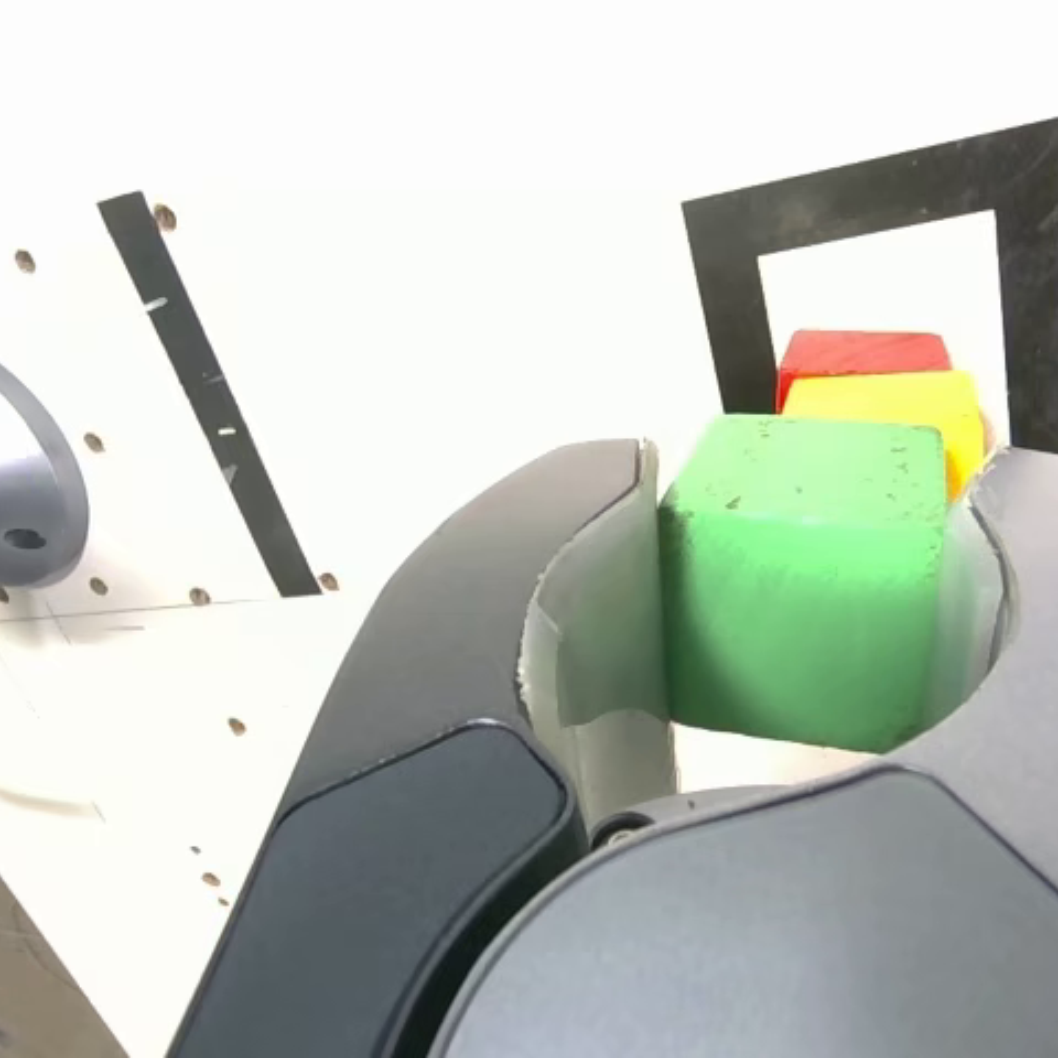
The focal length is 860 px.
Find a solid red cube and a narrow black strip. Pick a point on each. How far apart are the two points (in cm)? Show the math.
Solid red cube: at (816, 353), depth ≈ 22.0 cm
Narrow black strip: at (128, 221), depth ≈ 27.9 cm
Gap across the image ≈ 22.1 cm
Depth gap = 27.9 - 22.0 = 5.9 cm
Total distance = sqrt(gap across the image^2 + depth gap^2) = sqrt(22.1^2 + 5.9^2) = 22.9 cm
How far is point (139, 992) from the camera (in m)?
0.514
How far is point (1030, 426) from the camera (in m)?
0.240
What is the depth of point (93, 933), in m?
0.495
